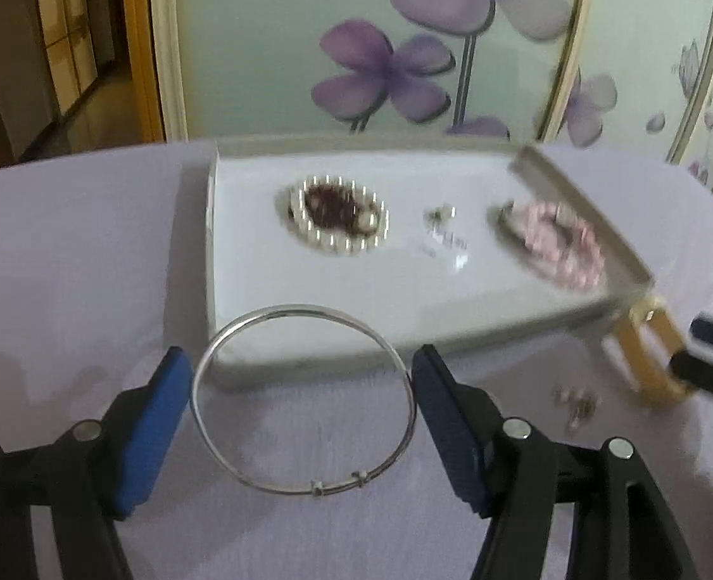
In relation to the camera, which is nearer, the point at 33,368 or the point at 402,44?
the point at 33,368

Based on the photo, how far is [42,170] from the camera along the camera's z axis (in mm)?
264

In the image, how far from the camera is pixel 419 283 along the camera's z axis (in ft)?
0.763

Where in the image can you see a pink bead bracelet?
[558,242]

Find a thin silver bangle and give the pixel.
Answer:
(305, 490)

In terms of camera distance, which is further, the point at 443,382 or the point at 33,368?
the point at 33,368

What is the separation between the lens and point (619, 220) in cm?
33.1

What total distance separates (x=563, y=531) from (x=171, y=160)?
1.232 feet

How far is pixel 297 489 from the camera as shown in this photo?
0.472ft

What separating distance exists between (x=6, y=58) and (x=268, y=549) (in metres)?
2.168

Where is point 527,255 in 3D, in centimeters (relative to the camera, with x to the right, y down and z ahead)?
(12.6, -2.2, 26.5)

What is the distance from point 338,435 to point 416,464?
38 millimetres

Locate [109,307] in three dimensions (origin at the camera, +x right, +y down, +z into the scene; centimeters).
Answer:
(-13.8, 1.2, 18.7)

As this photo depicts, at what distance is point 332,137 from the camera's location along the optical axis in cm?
29.1

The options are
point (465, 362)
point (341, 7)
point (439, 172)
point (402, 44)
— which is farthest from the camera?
point (402, 44)

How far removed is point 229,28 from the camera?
0.498m

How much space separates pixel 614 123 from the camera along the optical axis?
88.9 centimetres

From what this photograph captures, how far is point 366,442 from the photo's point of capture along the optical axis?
0.540 feet

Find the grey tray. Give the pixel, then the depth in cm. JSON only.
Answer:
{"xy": [242, 286], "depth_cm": 21.1}

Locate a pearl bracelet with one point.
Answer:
(337,217)

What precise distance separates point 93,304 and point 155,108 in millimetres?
507
